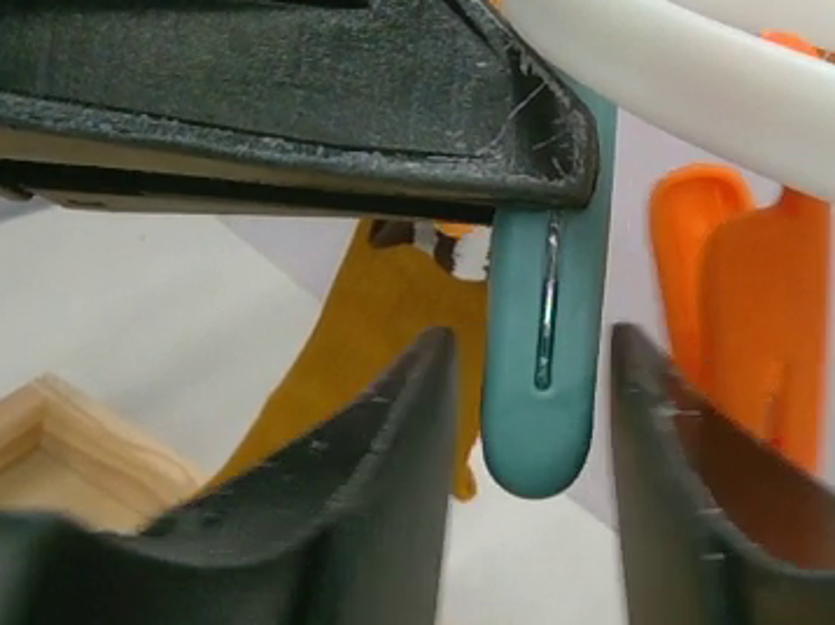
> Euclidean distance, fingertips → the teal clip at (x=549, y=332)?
The teal clip at (x=549, y=332) lies roughly 0.029 m from the fingertips.
